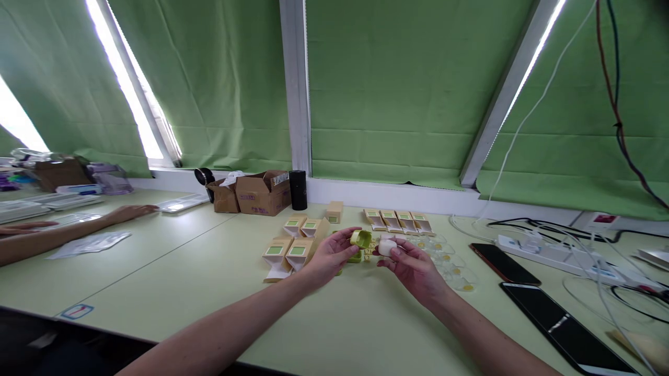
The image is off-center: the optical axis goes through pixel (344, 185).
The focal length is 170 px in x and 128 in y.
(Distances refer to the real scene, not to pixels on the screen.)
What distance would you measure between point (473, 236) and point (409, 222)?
0.22 meters

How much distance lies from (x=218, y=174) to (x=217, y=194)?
11.6 cm

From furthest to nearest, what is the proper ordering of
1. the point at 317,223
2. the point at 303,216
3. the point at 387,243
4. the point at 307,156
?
1. the point at 307,156
2. the point at 303,216
3. the point at 317,223
4. the point at 387,243

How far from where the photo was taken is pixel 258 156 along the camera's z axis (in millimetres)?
831

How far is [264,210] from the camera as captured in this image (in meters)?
0.65

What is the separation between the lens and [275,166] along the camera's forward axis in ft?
2.93

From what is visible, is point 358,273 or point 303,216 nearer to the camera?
point 358,273

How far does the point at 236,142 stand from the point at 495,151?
113.6 centimetres

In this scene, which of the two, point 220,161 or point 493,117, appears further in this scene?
point 220,161

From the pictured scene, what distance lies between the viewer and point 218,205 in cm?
67.4

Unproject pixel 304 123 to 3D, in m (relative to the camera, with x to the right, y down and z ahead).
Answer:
(-0.168, -0.349, 0.705)

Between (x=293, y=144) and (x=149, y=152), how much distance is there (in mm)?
1402

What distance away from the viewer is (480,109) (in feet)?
2.12

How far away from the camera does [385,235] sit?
520 mm

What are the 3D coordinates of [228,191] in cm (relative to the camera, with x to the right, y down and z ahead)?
(-44.1, 2.7, 63.9)

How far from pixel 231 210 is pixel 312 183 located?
35.5 centimetres

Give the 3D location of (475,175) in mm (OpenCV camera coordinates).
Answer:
(573, -61, 726)

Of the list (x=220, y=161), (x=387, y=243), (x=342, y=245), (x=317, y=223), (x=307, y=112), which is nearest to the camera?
(x=387, y=243)

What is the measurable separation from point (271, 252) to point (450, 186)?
2.531ft

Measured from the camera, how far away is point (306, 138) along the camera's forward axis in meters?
0.74

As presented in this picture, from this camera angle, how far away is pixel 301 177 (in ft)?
2.18

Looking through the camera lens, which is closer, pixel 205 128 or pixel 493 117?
pixel 493 117

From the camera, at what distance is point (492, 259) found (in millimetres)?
461
